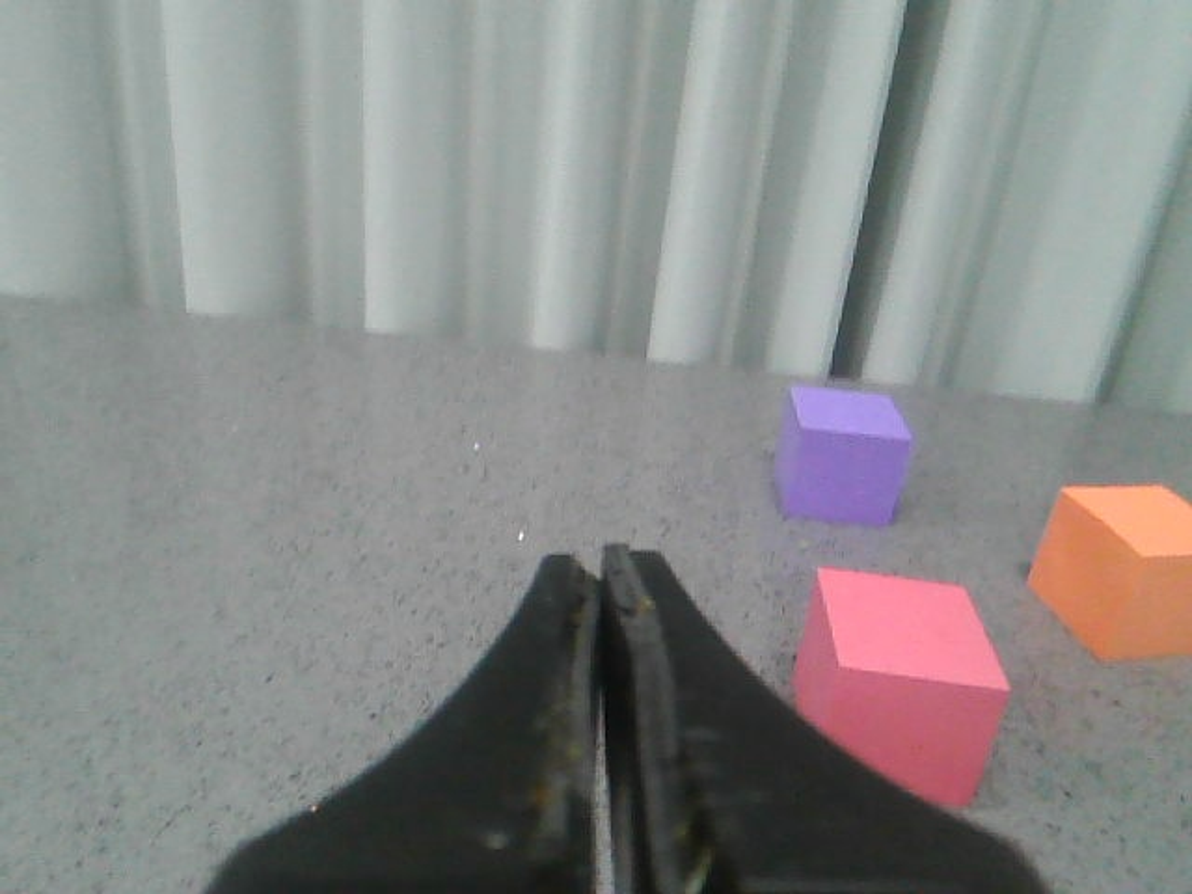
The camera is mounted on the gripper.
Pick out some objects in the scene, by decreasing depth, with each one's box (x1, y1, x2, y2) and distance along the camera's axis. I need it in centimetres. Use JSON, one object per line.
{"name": "white curtain", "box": [0, 0, 1192, 412], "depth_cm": 69.4}
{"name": "purple cube", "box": [775, 386, 913, 525], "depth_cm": 50.5}
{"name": "orange cube", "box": [1028, 484, 1192, 659], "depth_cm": 42.5}
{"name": "pink cube", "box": [792, 568, 1009, 806], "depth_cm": 32.1}

